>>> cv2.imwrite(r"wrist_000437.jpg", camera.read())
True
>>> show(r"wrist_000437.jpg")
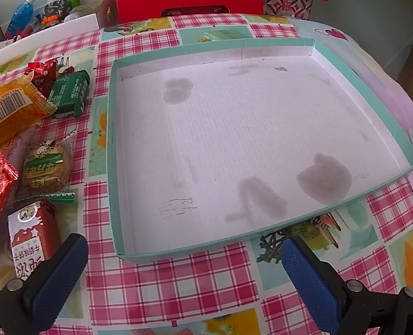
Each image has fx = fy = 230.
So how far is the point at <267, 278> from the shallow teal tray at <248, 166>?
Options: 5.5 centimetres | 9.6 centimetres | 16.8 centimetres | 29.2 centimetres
9.6 centimetres

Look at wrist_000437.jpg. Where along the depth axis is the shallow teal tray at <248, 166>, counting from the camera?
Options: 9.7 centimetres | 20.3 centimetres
20.3 centimetres

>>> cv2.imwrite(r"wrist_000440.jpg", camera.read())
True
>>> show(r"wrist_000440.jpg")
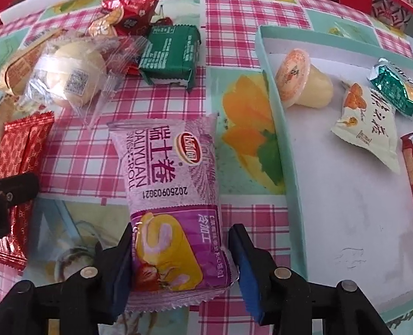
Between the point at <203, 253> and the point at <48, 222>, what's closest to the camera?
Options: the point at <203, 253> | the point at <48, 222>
the point at <203, 253>

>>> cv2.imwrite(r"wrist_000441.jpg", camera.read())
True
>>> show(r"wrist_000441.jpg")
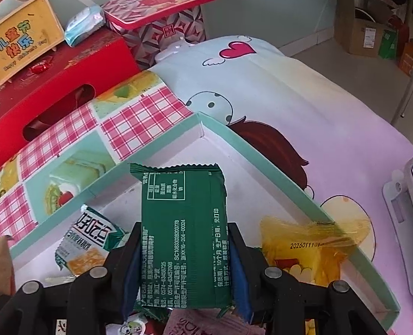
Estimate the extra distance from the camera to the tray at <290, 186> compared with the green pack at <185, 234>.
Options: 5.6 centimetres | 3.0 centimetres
5.6 centimetres

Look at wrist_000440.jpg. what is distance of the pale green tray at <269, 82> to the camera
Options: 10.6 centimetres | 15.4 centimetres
15.4 centimetres

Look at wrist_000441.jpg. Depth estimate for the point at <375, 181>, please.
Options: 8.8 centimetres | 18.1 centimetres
18.1 centimetres

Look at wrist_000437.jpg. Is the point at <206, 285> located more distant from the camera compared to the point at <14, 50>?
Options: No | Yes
No

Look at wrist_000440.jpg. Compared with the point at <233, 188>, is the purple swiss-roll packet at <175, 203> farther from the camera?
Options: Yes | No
No

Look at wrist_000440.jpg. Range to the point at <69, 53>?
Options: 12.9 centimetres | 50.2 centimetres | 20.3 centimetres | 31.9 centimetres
12.9 centimetres

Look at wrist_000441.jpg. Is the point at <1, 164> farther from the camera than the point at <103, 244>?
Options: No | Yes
Yes

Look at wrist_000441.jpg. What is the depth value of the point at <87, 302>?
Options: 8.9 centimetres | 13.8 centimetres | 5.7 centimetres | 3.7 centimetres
5.7 centimetres

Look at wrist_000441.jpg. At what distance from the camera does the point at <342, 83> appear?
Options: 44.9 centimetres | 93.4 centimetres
93.4 centimetres

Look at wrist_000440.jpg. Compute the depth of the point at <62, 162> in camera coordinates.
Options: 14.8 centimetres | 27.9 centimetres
14.8 centimetres

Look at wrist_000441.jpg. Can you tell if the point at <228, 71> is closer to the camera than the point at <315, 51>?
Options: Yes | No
Yes

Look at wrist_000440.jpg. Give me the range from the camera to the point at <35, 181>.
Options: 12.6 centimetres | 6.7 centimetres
12.6 centimetres

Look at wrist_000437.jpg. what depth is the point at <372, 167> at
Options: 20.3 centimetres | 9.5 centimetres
20.3 centimetres

